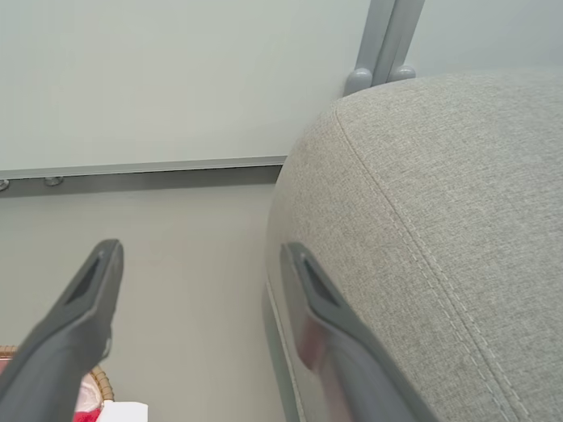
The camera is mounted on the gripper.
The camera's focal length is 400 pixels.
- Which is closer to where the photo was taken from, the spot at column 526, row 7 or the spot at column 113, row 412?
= spot at column 113, row 412
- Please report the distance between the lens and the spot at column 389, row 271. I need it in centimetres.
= 26.5
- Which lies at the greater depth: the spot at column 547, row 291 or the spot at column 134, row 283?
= spot at column 134, row 283
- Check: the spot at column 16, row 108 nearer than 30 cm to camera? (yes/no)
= no
